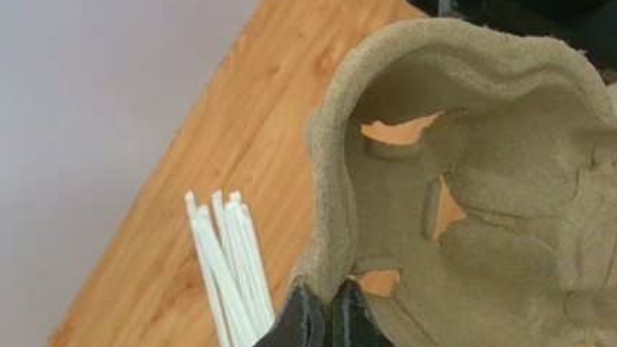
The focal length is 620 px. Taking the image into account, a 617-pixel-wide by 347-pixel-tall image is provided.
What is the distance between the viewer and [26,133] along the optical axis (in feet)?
2.25

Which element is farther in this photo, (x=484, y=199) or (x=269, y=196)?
(x=269, y=196)

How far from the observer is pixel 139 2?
0.73 metres

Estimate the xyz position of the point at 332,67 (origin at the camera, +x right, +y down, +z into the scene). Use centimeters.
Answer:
(3.0, -12.8, 76.6)

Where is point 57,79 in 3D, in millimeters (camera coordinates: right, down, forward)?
(-273, -102, 692)

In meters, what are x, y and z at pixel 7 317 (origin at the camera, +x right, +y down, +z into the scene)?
(-0.366, 0.176, 0.753)

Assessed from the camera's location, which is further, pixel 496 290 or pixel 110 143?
pixel 110 143

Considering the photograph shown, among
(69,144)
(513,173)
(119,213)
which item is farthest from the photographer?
(119,213)

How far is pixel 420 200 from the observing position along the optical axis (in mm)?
163

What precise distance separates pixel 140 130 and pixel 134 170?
5.5 cm

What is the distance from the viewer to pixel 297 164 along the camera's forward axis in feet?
2.41

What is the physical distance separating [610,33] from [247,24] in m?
0.66

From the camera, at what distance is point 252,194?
2.451 ft

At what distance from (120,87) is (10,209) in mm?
187

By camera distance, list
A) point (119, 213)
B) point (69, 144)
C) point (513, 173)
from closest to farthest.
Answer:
point (513, 173)
point (69, 144)
point (119, 213)

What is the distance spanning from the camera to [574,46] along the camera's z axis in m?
0.24

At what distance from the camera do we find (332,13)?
80.0 cm

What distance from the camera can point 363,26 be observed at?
2.518 feet

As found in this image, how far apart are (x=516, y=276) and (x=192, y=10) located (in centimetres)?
69.8

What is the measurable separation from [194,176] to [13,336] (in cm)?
30.1

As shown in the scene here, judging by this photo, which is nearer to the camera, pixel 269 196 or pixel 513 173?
pixel 513 173

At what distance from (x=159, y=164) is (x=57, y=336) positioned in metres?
0.26

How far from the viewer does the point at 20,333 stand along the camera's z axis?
776 mm
